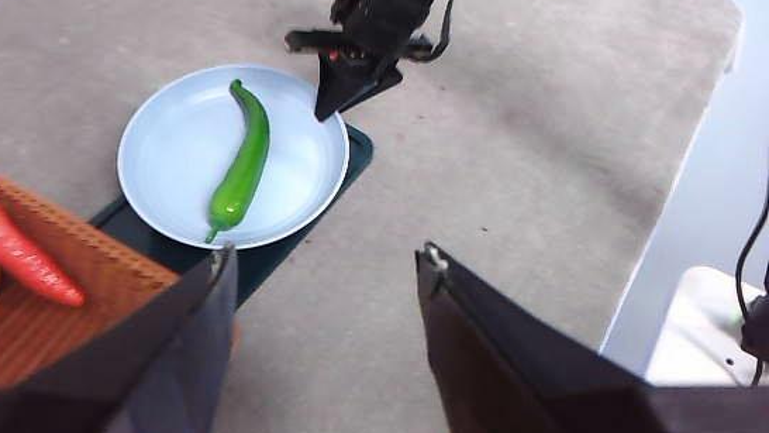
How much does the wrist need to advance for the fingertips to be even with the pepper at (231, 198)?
40.0 cm

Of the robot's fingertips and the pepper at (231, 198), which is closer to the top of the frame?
the pepper at (231, 198)

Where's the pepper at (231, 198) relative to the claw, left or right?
left

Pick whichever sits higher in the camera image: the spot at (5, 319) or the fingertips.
the fingertips

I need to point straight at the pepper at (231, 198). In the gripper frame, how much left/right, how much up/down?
left 8.7 cm, down 17.9 cm

